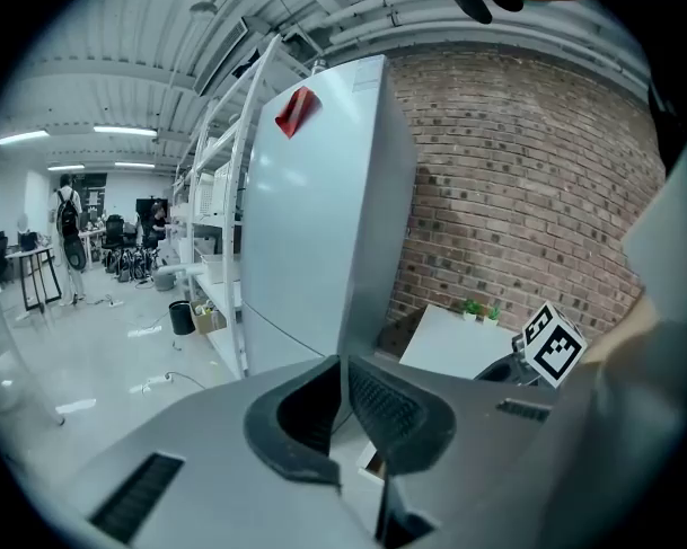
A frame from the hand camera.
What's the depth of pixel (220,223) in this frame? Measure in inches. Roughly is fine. About 24 in.
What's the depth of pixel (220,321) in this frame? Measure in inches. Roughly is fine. About 42 in.
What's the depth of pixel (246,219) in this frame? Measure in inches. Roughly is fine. About 22 in.
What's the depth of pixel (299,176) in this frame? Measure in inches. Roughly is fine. About 16 in.
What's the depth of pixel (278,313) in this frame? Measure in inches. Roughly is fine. About 20 in.
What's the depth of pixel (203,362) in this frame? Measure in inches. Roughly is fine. About 37 in.
